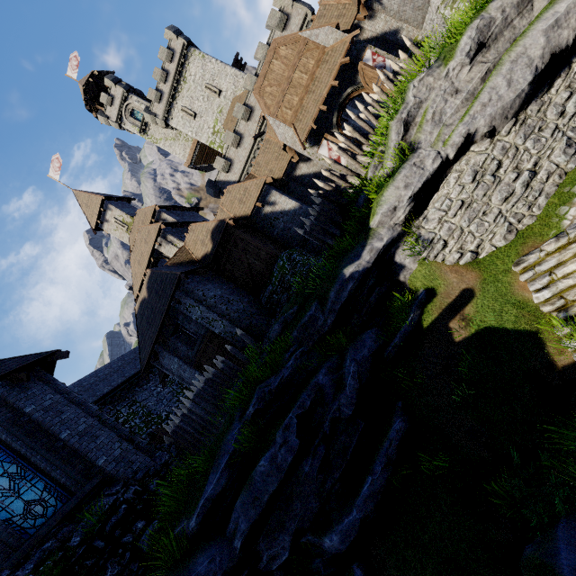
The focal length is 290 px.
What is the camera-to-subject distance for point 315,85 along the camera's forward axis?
16.8 meters

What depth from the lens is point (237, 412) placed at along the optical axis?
26.8 ft

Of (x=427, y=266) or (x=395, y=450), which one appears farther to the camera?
(x=427, y=266)

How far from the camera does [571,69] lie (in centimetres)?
823

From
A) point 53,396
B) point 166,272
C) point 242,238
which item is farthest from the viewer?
point 242,238

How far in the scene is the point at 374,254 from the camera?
31.9 feet

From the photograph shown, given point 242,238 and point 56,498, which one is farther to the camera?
point 242,238

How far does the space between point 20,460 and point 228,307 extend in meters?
9.22

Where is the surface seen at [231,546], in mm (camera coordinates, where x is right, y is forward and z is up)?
(-1254, 6422, -5770)

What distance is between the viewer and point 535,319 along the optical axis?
296 inches

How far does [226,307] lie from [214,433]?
20.8 feet

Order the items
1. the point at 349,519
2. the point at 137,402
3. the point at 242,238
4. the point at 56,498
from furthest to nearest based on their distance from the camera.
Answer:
the point at 137,402 → the point at 242,238 → the point at 56,498 → the point at 349,519

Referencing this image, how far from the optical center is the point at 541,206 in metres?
8.46

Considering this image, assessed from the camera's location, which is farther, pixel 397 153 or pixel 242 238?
pixel 242 238

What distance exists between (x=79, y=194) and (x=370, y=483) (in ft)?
124

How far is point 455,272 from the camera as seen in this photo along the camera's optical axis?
9.28 m

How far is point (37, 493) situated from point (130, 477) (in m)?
2.26

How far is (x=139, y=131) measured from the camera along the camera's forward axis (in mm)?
44188

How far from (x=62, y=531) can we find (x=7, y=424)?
12.5 ft

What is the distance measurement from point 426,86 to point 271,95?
37.5 ft

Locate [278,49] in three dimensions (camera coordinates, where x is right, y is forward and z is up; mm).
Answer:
(-560, 17062, 14157)

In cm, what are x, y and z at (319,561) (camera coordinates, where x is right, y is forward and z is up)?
(77, 713, -676)

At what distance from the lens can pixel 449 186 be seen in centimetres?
925
